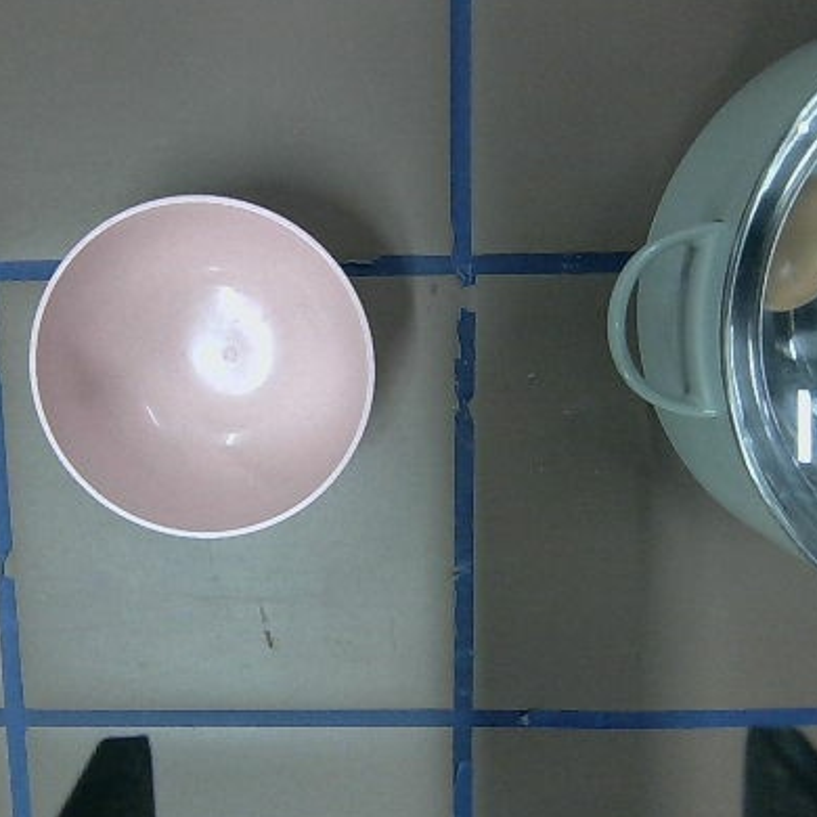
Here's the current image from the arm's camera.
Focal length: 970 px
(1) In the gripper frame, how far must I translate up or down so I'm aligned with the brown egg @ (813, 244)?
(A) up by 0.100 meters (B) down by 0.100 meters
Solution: (A) up by 0.100 meters
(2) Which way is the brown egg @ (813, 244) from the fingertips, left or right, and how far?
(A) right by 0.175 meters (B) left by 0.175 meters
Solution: (A) right by 0.175 meters
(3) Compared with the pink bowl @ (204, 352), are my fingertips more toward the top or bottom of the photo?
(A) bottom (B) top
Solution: (A) bottom
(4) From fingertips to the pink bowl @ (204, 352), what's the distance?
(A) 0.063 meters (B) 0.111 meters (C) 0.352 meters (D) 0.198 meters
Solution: (C) 0.352 meters
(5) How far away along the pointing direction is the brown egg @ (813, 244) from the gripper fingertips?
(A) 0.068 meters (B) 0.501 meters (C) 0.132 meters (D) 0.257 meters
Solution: (D) 0.257 meters
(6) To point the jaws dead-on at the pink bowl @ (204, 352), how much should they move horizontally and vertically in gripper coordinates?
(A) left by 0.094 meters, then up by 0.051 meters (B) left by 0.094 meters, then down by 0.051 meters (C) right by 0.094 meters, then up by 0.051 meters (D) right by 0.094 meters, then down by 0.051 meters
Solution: (A) left by 0.094 meters, then up by 0.051 meters
